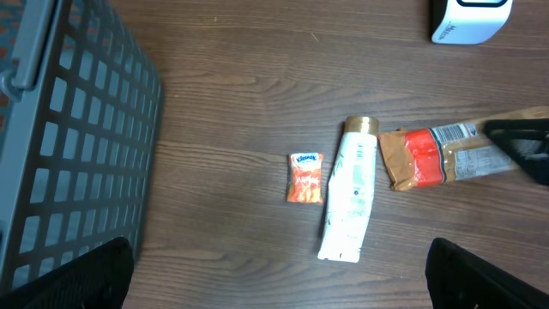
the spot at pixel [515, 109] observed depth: 436 mm
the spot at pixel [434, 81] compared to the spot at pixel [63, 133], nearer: the spot at pixel [63, 133]
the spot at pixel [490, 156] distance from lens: 401 mm
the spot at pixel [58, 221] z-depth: 236 mm
